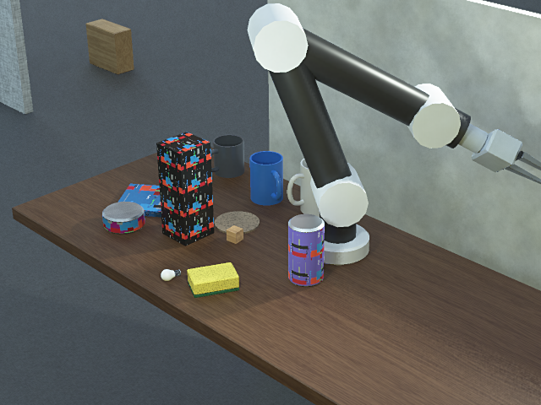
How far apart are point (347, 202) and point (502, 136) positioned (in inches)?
12.95

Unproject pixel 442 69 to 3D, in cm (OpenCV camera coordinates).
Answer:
(37.1, -28.7, 223.5)

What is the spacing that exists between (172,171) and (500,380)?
73.5 centimetres

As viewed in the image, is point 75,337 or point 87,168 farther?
point 87,168

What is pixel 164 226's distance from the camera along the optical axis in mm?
2081

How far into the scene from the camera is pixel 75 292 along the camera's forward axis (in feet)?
11.210

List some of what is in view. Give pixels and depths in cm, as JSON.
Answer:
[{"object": "box", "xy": [185, 187], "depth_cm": 199.6}, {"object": "mug", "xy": [228, 156], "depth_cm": 229.7}]

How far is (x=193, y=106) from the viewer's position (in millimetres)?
4844

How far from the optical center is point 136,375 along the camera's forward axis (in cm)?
301.1

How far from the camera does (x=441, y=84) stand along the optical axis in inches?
88.60

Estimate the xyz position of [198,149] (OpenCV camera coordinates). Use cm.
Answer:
(-13.8, -10.1, 198.6)

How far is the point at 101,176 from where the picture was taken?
2334mm

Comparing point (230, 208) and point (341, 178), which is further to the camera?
point (230, 208)

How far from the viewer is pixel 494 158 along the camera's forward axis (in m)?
1.980

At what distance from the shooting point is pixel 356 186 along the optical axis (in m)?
1.913

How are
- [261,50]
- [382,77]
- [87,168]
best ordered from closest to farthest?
1. [261,50]
2. [382,77]
3. [87,168]

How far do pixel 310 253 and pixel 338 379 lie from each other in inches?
11.31

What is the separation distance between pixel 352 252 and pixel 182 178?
0.354m
